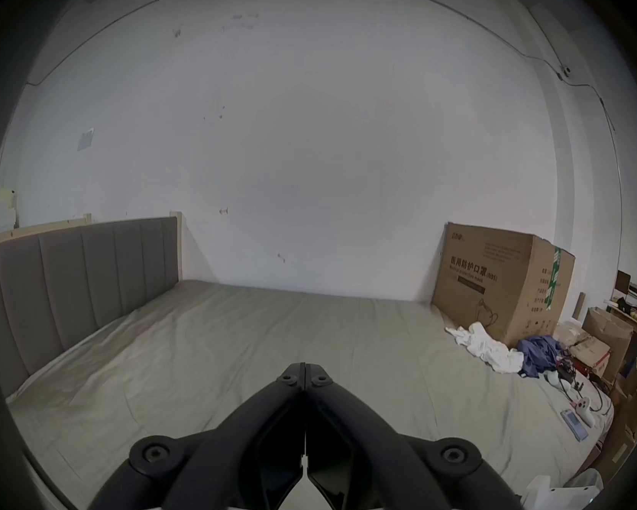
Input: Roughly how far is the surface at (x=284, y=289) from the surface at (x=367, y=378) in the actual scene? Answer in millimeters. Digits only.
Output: 738
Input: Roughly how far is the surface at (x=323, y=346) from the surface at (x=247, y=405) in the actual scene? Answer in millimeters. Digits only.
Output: 622
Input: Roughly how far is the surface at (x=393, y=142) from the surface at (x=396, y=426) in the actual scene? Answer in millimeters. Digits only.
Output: 1225
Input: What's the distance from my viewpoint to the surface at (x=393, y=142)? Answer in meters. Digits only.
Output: 1.048
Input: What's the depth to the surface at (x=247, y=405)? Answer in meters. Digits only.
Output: 0.065
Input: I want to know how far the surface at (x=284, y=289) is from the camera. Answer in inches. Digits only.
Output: 45.6
